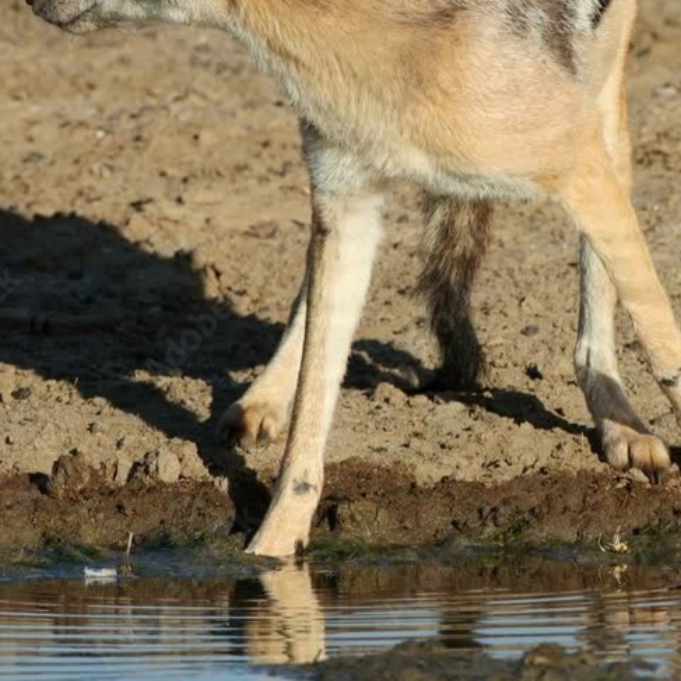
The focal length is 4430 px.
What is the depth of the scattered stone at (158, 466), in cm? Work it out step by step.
Edge pixels: (130, 469), (182, 469)
Real span ≈ 17.6 cm
Span in the image = 182 - 130 = 52 px
Distance = focal length * real span / span in the image = 4430 * 17.6 / 52 = 1499.4 cm
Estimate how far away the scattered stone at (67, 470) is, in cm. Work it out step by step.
Edge pixels: (70, 449), (70, 497)
Real span ≈ 16.2 cm
Span in the image = 497 - 449 = 48 px
Distance = focal length * real span / span in the image = 4430 * 16.2 / 48 = 1495.1 cm
